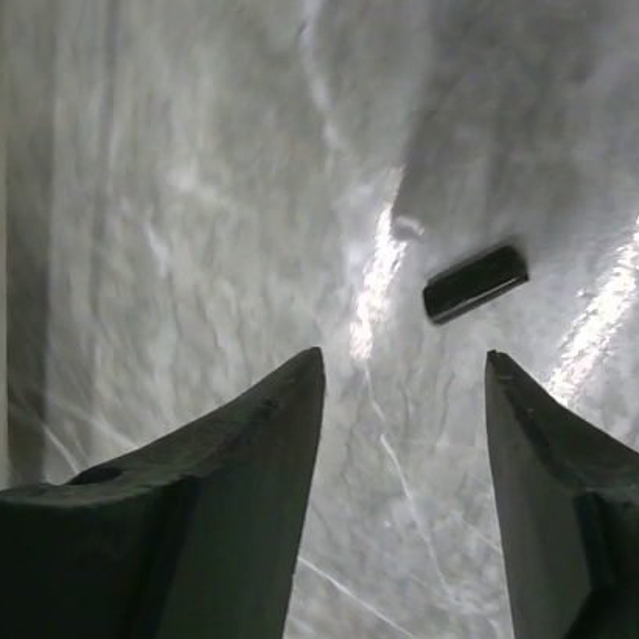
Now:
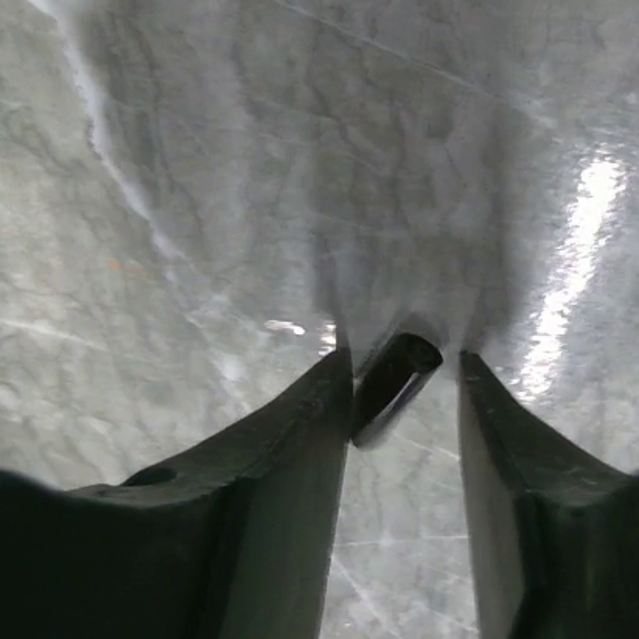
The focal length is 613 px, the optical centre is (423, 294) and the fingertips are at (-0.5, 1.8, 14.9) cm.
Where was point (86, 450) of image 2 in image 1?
[211, 311]
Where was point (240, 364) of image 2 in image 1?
[362, 252]
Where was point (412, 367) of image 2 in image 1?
[510, 273]
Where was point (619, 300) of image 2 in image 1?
out of view
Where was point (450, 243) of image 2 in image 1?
[565, 172]
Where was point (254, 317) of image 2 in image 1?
[386, 212]
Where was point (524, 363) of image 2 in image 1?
[603, 291]
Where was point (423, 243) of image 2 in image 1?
[544, 168]
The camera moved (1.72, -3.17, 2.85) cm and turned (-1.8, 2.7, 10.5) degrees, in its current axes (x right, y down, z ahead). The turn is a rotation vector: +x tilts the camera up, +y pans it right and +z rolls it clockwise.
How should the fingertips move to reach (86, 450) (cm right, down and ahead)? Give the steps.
Same point in image 1: (211, 311)
Lens distortion: small
With the camera's turn undone = (211, 311) rotated by (1.8, -2.7, -10.5) degrees = (184, 334)
Disparity in y = 334 - 450 = -116 px
Pixels from centre = 334 - 294 = 40 px
Depth = (focal length × move down - pixels from centre × move ahead) / disparity = (613 × (-3.17) - 40 × 2.85) / (-116) = (-1943.21 - 114) / (-116) = -2057.21 / (-116) = 17.7 cm
Right of the camera ≈ -9.9 cm
Down from the camera ≈ 4.6 cm
Offset = (right, down, depth) - fingertips = (-9.9, 4.6, 17.7) - (-0.5, 1.8, 14.9) = (-9.4, 2.8, 2.8) cm
If I closed now, would that point be between the fingertips? no
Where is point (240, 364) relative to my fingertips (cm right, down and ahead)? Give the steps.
Same point in image 1: (362, 252)
Lens distortion: small
With the camera's turn undone = (362, 252) rotated by (1.8, -2.7, -10.5) degrees = (324, 247)
Disparity in y = 247 - 364 = -117 px
Pixels from centre = 247 - 294 = -47 px
Depth = (focal length × move down - pixels from centre × move ahead) / disparity = (613 × (-3.17) - (-47) × 2.85) / (-117) = (-1943.21 - (-133.95)) / (-117) = -1809.26 / (-117) = 15.5 cm
Right of the camera = (x - centre x) × depth / focal length = (240 - 423) × 15.5 / 613 = -4.6 cm
Down from the camera = (y - centre y) × depth / focal length = (364 - 294) × 15.5 / 613 = 1.8 cm
Offset = (right, down, depth) - fingertips = (-4.6, 1.8, 15.5) - (-0.5, 1.8, 14.9) = (-4.1, 0.0, 0.6) cm
If I closed now, would that point be between the fingertips? maybe
